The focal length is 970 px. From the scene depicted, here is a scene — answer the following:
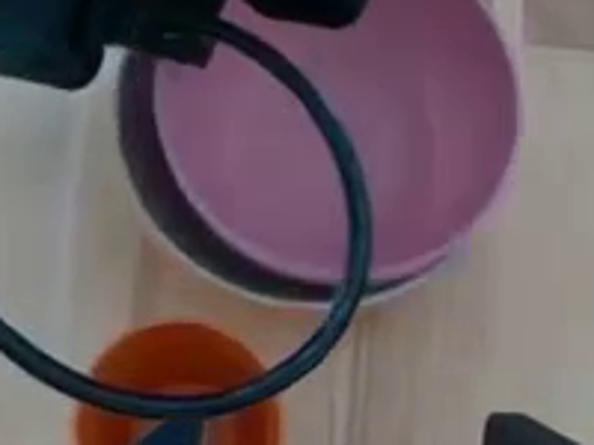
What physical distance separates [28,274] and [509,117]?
23.4 cm

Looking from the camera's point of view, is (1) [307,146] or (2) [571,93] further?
(2) [571,93]

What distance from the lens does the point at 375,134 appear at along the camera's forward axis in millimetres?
445

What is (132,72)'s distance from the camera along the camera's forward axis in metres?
0.408

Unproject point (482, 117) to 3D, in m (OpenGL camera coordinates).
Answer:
(0.076, 0.043, -0.408)

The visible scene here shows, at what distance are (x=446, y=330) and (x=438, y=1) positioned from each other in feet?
0.514

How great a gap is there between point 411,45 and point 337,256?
9.7 cm

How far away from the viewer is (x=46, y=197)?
1.545ft

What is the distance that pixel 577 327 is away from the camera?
0.480 metres

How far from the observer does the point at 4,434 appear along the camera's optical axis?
0.438 metres

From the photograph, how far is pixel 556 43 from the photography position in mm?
522

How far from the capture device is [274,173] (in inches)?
17.62

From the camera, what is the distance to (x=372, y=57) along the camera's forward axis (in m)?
0.441

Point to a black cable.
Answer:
(357, 203)

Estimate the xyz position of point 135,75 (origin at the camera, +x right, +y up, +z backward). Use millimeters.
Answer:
(-68, 61, -406)

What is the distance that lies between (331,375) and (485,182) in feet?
0.416

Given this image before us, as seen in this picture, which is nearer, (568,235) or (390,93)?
(390,93)
